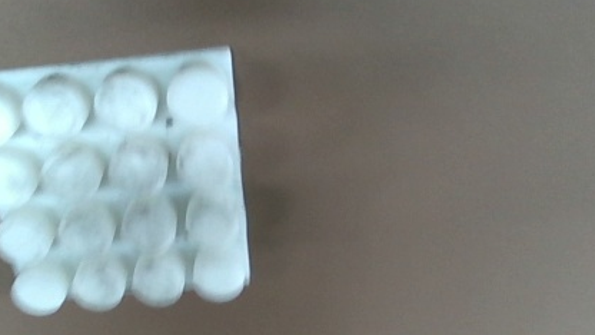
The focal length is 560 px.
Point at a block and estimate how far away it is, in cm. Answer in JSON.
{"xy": [106, 175], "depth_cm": 26.7}
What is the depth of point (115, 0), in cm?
24.5
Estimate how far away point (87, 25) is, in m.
0.250
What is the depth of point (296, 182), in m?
0.289
